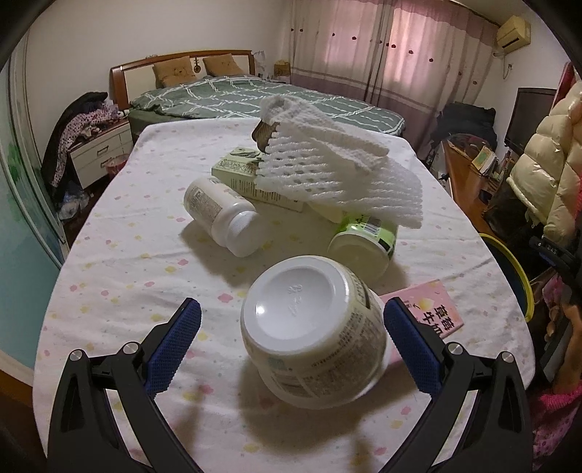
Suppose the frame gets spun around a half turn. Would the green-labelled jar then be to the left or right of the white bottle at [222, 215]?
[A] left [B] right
A
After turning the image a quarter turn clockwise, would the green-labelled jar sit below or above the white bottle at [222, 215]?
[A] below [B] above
A
